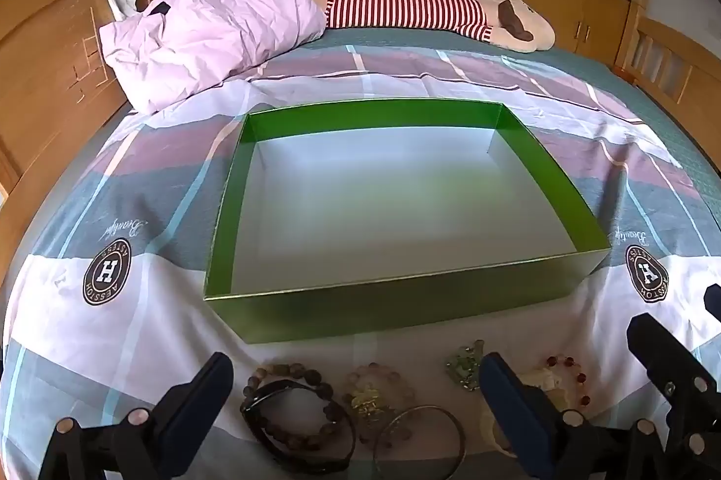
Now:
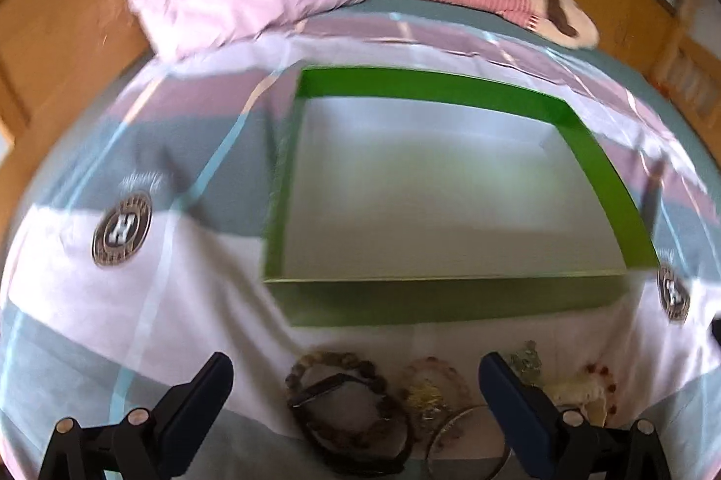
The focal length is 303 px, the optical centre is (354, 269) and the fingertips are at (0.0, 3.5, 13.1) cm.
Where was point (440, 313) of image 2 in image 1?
[384, 320]
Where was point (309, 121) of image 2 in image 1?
[262, 162]
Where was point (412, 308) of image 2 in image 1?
[355, 317]
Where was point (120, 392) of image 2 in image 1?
[108, 410]
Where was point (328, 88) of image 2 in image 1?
[275, 129]
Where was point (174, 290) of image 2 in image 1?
[151, 321]
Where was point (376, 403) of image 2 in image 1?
[323, 408]
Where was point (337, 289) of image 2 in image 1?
[280, 303]
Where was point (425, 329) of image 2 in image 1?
[367, 336]
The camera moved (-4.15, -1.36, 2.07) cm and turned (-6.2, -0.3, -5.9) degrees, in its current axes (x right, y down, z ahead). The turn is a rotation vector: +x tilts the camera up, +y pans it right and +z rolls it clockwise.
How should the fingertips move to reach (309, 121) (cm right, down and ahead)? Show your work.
In image 1: (262, 162)
Lens distortion: too large to triangulate
Depth: about 27.5 cm
Right of the camera: about -4.5 cm
Down from the camera: about -14.7 cm
From the fingertips = (right, down, depth) - fingertips = (-4.5, -14.7, 27.5) - (0.0, 3.5, 13.1) = (-4.5, -18.2, 14.4) cm
Is that point where the fingertips would close? no
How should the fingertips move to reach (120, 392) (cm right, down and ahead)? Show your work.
In image 1: (108, 410)
Lens distortion: too large to triangulate
Depth: about 16.4 cm
Right of the camera: about -17.8 cm
Down from the camera: about 9.4 cm
From the fingertips = (right, down, depth) - fingertips = (-17.8, 9.4, 16.4) - (0.0, 3.5, 13.1) = (-17.8, 5.9, 3.3) cm
Is that point where the fingertips would close? no
